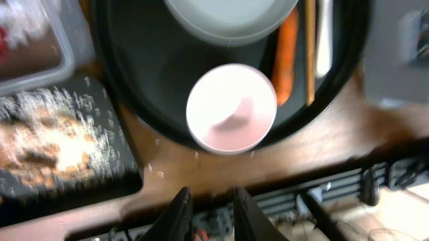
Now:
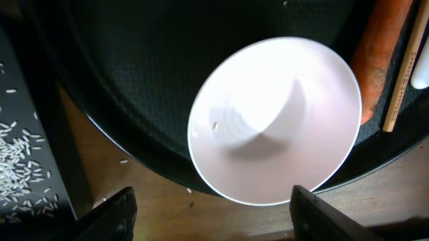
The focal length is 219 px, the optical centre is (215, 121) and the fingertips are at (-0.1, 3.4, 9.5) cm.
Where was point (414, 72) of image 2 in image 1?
[315, 65]
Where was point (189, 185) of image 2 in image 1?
[195, 150]
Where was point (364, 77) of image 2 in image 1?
[279, 75]
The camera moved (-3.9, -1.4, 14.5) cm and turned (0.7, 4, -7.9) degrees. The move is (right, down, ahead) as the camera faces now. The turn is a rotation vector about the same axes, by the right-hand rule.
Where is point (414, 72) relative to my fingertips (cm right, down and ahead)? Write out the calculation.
In image 1: (315, 65)
Lens distortion: small
With the camera's turn undone = (315, 65) rotated by (-0.7, -4, 7.9) degrees = (303, 82)
Shift in x = 303 - 414 = -111 px
Pixels from centre = 303 - 215 = 88 px
Depth = (focal length * move right - pixels from centre * move ahead) / shift = (219 * (-3.9) - 88 * 14.5) / (-111) = (-854.1 - 1276) / (-111) = -2130.1 / (-111) = 19.2 cm
Right of the camera ≈ 17.8 cm
Down from the camera ≈ -4.3 cm
Offset = (right, down, depth) - fingertips = (17.8, -4.3, 19.2) - (-0.1, 3.4, 9.5) = (17.9, -7.7, 9.7) cm
Between the fingers? no
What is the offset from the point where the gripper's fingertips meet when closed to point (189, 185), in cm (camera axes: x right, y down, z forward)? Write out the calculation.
In image 1: (195, 150)
Lens distortion: small
With the camera's turn undone = (195, 150) rotated by (-0.7, -4, 7.9) degrees = (175, 149)
Shift in y = 149 - 185 = -36 px
Pixels from centre = 149 - 121 = 28 px
Depth = (focal length * move down - pixels from centre * move ahead) / shift = (219 * (-1.4) - 28 * 14.5) / (-36) = (-306.6 - 406) / (-36) = -712.6 / (-36) = 19.8 cm
Right of the camera = (x - centre x) * depth / focal length = (189 - 215) * 19.8 / 219 = -2.4 cm
Down from the camera = (y - centre y) * depth / focal length = (185 - 121) * 19.8 / 219 = 5.8 cm
Offset = (right, down, depth) - fingertips = (-2.4, 5.8, 19.8) - (-0.1, 3.4, 9.5) = (-2.3, 2.4, 10.3) cm
Between the fingers? no
